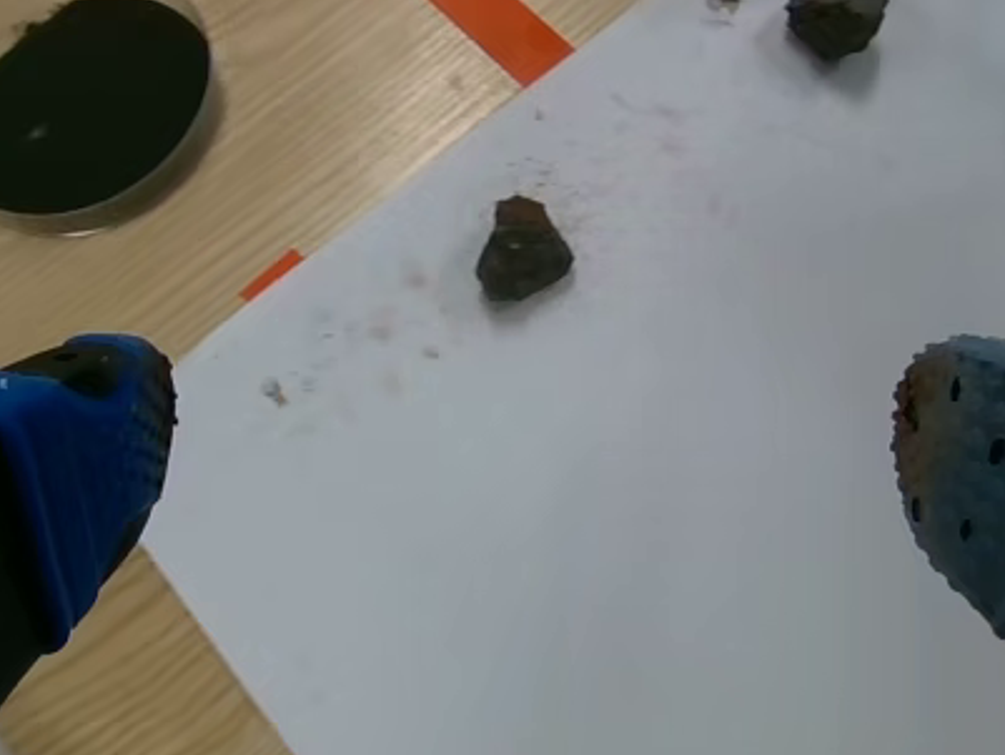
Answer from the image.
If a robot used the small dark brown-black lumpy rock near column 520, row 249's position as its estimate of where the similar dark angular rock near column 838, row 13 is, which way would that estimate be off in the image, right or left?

left

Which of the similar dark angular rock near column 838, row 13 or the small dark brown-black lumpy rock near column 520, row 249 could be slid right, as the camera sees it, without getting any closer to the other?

the similar dark angular rock

